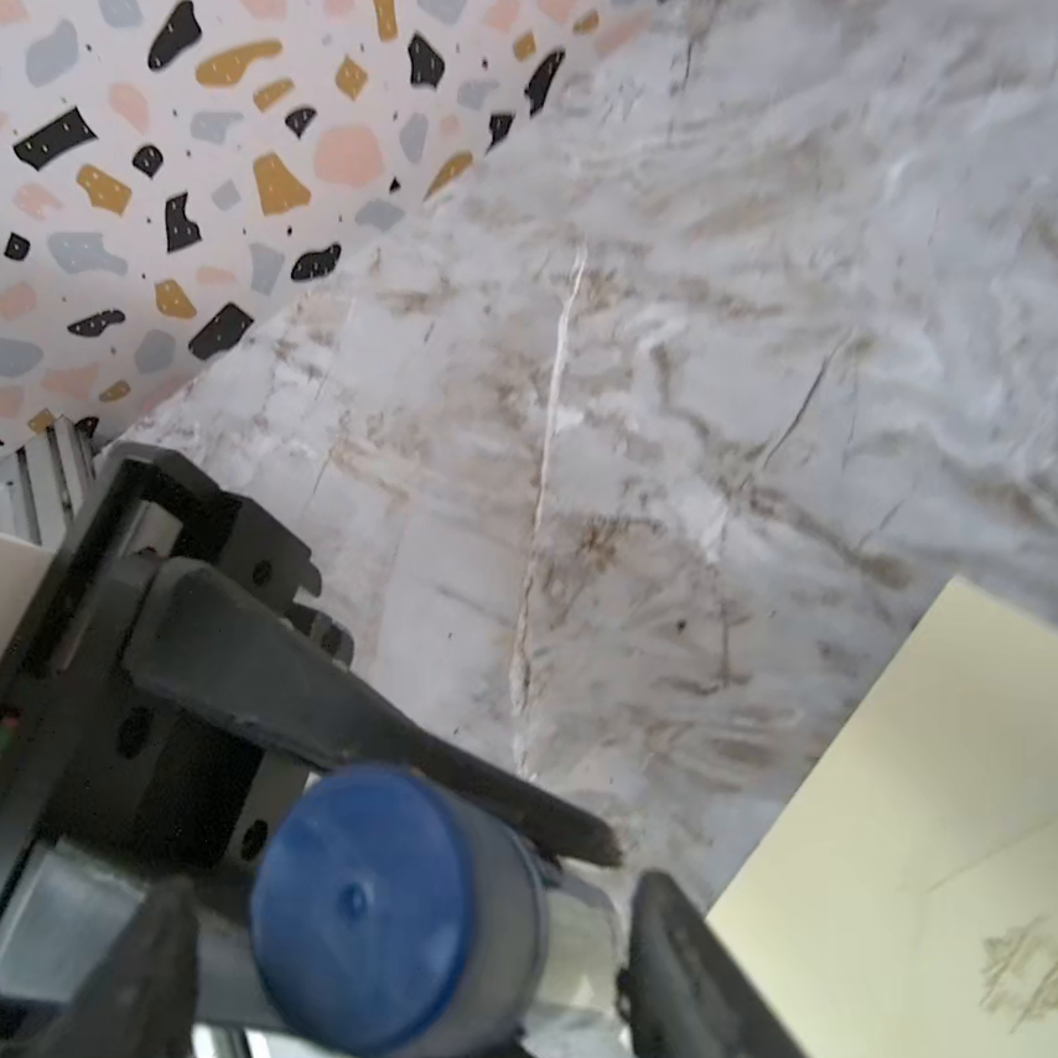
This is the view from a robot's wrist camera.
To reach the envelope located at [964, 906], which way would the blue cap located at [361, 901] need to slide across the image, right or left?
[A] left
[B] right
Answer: B
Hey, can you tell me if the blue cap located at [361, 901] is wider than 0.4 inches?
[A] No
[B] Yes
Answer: B
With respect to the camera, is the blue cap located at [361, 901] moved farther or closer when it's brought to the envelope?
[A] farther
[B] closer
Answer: A
